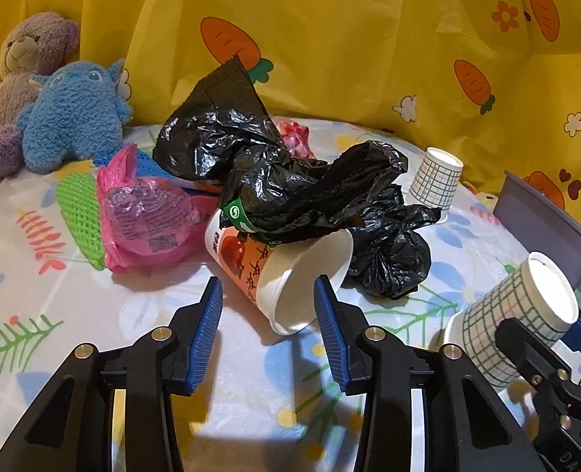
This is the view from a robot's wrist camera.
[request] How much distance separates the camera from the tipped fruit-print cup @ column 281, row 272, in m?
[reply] Depth: 0.127 metres.
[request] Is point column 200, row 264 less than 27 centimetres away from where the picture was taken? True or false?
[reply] true
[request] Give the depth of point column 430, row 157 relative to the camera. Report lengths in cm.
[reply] The camera is 27.8 centimetres from point column 430, row 157.
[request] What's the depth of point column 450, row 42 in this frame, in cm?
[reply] Roughly 40.6 centimetres from the viewpoint.
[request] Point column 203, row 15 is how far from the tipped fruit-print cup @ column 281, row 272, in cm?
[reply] The distance is about 45.8 centimetres.
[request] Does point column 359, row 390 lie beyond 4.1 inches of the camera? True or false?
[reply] false
